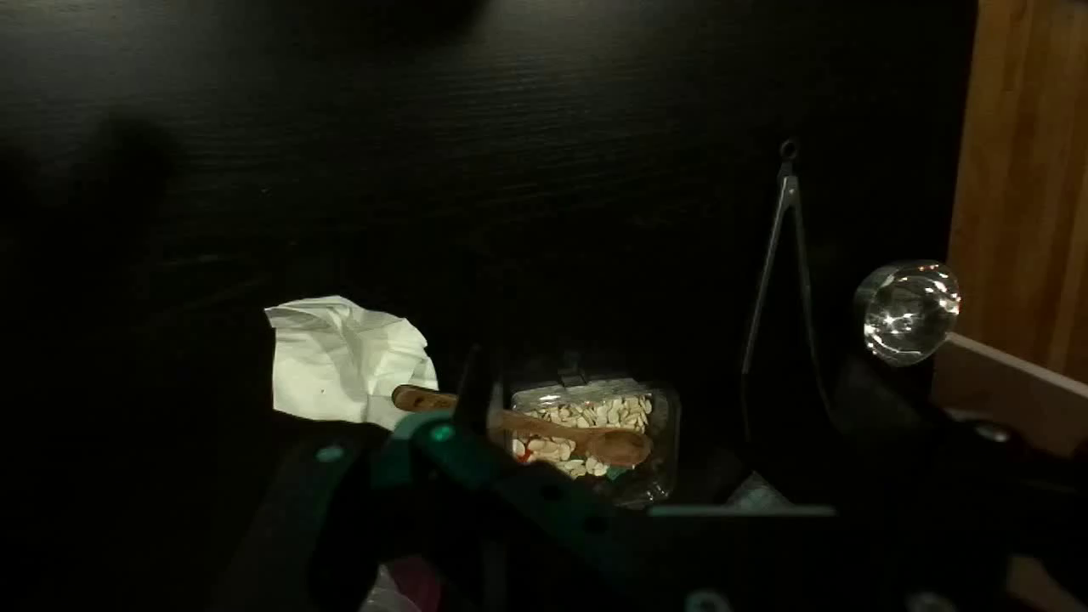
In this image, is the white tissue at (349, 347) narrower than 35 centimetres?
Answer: Yes
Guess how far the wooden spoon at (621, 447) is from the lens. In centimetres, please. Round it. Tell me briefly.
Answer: From where the picture was taken, the wooden spoon at (621, 447) is about 65 centimetres away.
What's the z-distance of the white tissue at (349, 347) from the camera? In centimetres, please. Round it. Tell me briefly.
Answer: From where the picture was taken, the white tissue at (349, 347) is about 55 centimetres away.
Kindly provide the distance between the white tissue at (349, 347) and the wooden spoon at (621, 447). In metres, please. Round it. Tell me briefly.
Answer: The white tissue at (349, 347) and the wooden spoon at (621, 447) are 0.29 metres apart.
